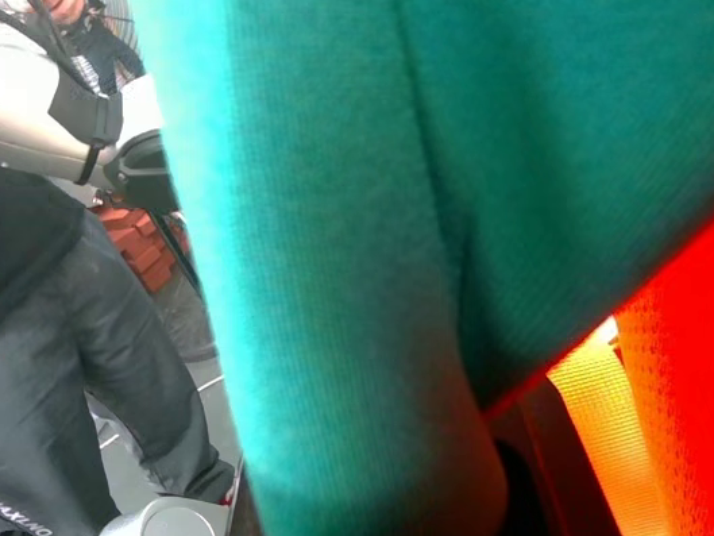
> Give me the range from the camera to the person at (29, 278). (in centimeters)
61.5cm
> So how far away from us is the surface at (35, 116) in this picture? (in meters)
0.267m
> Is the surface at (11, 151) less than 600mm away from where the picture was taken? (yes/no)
yes
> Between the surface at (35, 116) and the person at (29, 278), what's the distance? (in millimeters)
422mm
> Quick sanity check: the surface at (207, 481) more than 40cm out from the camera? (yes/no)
yes
